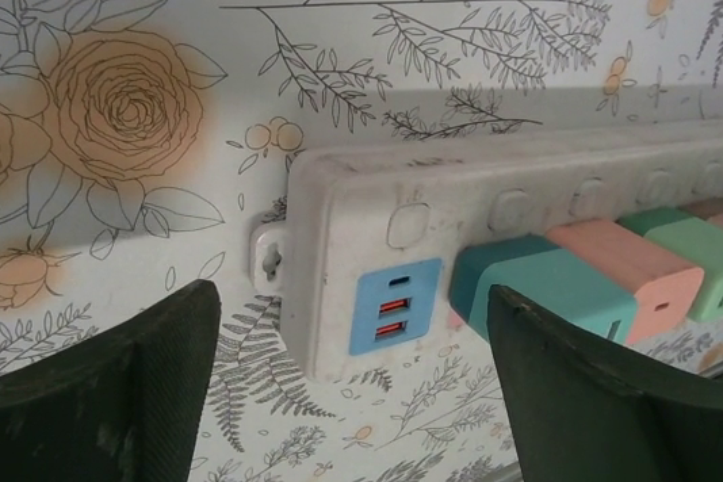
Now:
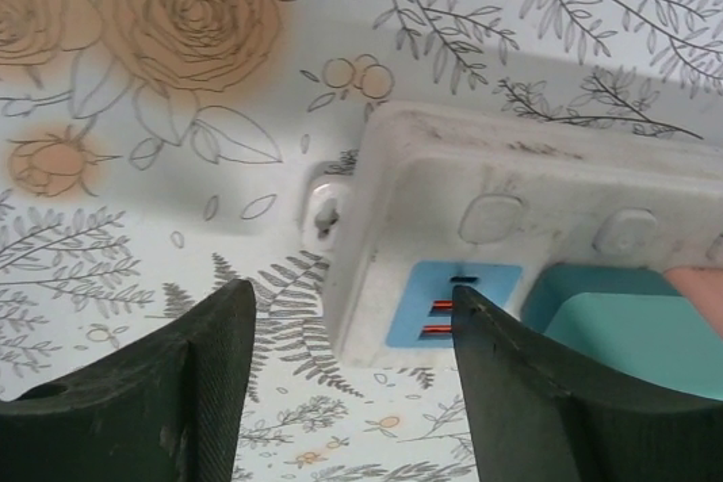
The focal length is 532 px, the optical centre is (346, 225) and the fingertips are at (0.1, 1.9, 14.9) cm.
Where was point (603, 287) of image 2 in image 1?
[504, 256]
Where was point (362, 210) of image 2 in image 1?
[304, 245]
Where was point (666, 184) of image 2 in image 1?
[527, 166]
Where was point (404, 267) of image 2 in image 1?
[351, 282]
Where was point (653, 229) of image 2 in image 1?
[527, 202]
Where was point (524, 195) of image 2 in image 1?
[429, 200]
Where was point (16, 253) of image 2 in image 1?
out of view
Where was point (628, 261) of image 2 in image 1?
[517, 232]
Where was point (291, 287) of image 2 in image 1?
[253, 331]
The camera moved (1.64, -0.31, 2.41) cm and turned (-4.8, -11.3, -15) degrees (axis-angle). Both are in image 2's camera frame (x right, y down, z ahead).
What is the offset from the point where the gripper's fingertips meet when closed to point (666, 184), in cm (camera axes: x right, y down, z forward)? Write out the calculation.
Match in image 1: (527, 166)
Lens distortion: small
Without the rotation = (527, 166) rotated by (4.8, 11.3, 15) degrees = (672, 182)
Parallax in x = 672 − 666 = 6 px, too small to triangulate
Depth ≈ 14.0 cm
Right of the camera = (x − centre x) × depth / focal length = (666 − 346) × 14.0 / 532 = 8.4 cm
Down from the camera = (y − centre y) × depth / focal length = (184 − 225) × 14.0 / 532 = -1.1 cm
Offset = (right, down, depth) − fingertips = (8.4, -1.1, 14.0) − (0.1, 1.9, 14.9) = (8.3, -3.0, -0.9) cm
Would closing now pinch that exact spot? no
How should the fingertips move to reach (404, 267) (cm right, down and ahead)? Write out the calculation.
Match in image 1: (351, 282)
Lens distortion: small
Without the rotation = (351, 282) rotated by (4.8, 11.3, 15) degrees = (447, 251)
Parallax in x = 447 − 404 = 43 px
Pixels from centre = 447 − 346 = 101 px
Depth = (focal length × move right − pixels from centre × move ahead) / parallax = (532 × 1.64 − 101 × 2.41) / 43 = (872.48 − 243.41) / 43 = 629.07 / 43 = 14.6 cm
Right of the camera = (x − centre x) × depth / focal length = (404 − 346) × 14.6 / 532 = 1.6 cm
Down from the camera = (y − centre y) × depth / focal length = (267 − 225) × 14.6 / 532 = 1.2 cm
Offset = (right, down, depth) − fingertips = (1.6, 1.2, 14.6) − (0.1, 1.9, 14.9) = (1.5, -0.7, -0.3) cm
Would closing now pinch that exact spot? yes
